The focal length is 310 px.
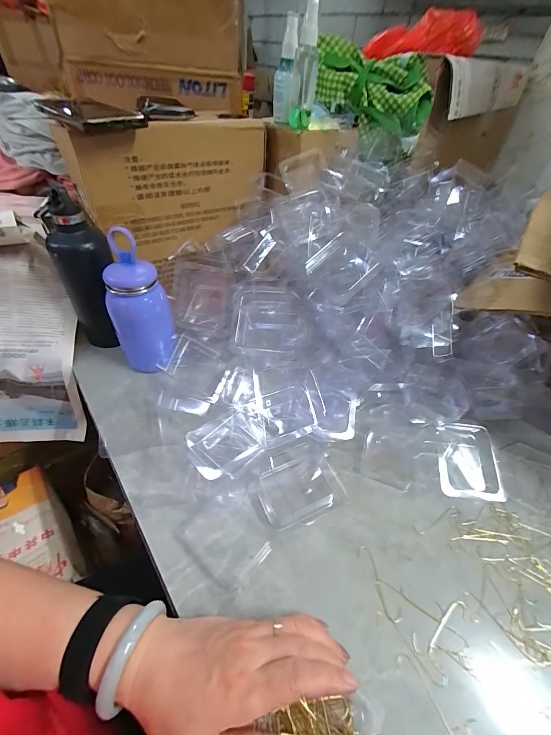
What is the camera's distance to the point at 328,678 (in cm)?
20.4

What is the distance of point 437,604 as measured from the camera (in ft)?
0.935

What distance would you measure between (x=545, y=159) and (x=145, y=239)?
34.89 inches

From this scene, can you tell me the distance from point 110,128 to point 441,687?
0.654 m

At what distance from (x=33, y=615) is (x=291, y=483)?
239 mm

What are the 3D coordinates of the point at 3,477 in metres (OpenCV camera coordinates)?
(-0.560, 0.228, 0.663)

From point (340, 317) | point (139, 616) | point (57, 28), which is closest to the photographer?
point (139, 616)

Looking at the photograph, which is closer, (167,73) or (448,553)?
(448,553)

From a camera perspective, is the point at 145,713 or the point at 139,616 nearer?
the point at 145,713

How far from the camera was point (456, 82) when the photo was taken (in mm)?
533

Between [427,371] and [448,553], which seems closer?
[448,553]

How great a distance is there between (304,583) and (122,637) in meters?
0.151

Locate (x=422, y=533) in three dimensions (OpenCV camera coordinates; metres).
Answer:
(0.158, 0.177, 0.329)

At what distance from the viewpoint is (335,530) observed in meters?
0.325

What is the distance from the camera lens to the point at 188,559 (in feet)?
0.988

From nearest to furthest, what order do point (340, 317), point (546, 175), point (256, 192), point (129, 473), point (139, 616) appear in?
1. point (139, 616)
2. point (129, 473)
3. point (340, 317)
4. point (256, 192)
5. point (546, 175)

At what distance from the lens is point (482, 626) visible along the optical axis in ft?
0.903

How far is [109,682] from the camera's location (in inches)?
8.46

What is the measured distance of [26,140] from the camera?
49.5 cm

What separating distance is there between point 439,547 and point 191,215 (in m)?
0.575

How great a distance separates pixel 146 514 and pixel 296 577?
16.4 cm

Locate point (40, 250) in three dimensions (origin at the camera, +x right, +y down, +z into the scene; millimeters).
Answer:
(-357, -179, 485)

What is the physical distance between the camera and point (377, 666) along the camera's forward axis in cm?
25.3
